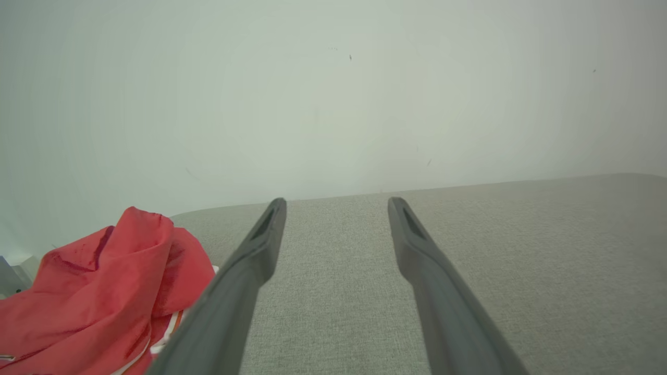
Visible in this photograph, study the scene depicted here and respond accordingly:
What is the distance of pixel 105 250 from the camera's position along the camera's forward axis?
213 millimetres

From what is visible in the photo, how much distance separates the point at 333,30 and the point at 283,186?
1.232ft

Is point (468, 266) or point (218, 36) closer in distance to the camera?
point (468, 266)

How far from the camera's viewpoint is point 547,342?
203mm

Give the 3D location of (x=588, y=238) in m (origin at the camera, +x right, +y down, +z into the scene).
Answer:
(0.319, 0.050, 0.302)

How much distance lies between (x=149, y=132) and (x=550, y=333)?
31.39 inches

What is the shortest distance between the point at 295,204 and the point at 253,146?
238 millimetres

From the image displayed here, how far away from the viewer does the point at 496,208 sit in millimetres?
389

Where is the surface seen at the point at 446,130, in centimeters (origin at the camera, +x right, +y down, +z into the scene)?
(27.8, -16.9, 61.7)

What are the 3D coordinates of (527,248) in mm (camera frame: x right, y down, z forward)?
(235, 61, 299)

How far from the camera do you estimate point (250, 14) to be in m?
0.51

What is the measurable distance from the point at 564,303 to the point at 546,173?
59.0 centimetres

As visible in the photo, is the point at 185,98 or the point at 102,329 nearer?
the point at 102,329

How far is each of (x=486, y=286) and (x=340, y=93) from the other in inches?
19.07

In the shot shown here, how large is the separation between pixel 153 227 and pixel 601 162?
3.309 ft

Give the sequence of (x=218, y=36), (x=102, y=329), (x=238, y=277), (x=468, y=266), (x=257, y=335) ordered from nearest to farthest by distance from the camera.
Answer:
(x=238, y=277), (x=102, y=329), (x=257, y=335), (x=468, y=266), (x=218, y=36)

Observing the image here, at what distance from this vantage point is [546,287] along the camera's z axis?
0.25 metres

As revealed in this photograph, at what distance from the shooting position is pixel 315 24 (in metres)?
0.52

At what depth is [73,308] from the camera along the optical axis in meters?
0.18

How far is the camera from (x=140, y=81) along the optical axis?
0.55 metres

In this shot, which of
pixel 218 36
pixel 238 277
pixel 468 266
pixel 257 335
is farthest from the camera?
pixel 218 36

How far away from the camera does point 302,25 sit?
1.710 feet

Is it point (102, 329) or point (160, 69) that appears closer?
point (102, 329)
